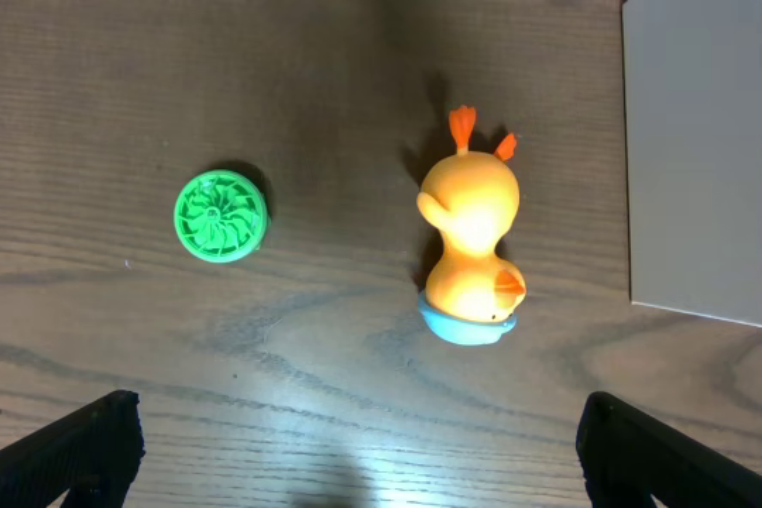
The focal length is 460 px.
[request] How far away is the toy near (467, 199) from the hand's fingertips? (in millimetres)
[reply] 164mm
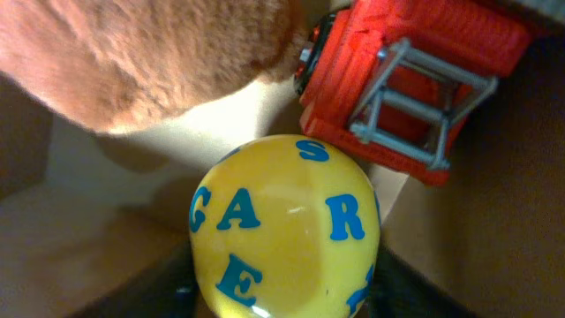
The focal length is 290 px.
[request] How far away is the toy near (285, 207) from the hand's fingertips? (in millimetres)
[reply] 34mm
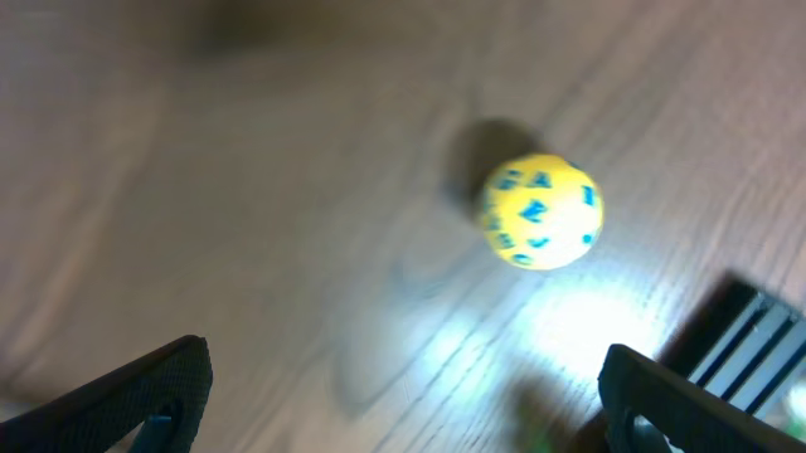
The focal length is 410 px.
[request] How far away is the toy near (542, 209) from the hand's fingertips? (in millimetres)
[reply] 140mm
